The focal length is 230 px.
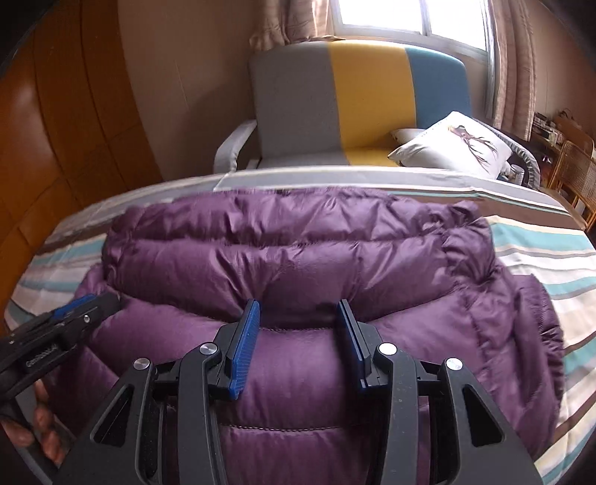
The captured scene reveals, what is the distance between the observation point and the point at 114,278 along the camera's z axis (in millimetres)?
154

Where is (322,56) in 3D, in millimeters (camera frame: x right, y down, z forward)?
(99, -780, 685)

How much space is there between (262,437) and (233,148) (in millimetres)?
710

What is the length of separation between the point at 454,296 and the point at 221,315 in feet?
0.48

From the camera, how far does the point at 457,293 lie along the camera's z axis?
0.394 feet

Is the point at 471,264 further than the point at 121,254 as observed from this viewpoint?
No

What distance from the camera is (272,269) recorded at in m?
0.14

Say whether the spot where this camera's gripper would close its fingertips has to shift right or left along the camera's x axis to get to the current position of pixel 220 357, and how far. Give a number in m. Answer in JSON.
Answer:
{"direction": "left", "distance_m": 0.029}

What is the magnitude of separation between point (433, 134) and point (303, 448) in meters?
0.82

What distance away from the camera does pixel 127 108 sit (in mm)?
1032

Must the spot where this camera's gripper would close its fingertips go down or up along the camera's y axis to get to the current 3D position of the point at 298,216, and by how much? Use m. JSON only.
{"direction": "up", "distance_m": 0.061}

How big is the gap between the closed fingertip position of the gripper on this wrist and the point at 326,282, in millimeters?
24

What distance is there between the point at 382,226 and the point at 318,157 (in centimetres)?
83.0

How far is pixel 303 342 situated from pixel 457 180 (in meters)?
0.38

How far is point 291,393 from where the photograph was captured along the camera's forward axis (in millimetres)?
86

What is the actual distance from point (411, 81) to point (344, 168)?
2.543 ft

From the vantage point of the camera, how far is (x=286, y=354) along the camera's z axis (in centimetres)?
10.5

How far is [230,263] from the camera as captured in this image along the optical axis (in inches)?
5.71

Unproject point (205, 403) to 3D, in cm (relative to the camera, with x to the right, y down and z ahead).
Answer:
(-2.6, 4.3, 5.0)

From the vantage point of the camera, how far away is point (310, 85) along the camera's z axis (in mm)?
770

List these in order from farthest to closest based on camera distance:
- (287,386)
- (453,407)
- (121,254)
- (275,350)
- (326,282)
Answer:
1. (121,254)
2. (326,282)
3. (275,350)
4. (287,386)
5. (453,407)

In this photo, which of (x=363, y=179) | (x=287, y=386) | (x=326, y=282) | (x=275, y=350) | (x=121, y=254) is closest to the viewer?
(x=287, y=386)

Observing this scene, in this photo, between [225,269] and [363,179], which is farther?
[363,179]

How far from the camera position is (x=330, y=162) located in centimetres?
84.9

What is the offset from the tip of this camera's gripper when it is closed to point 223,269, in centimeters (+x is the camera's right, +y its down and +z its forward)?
(-5.0, -2.4, 1.5)

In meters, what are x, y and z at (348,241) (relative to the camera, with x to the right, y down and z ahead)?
(0.034, -0.006, 0.151)

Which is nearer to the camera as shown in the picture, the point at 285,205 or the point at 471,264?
the point at 471,264
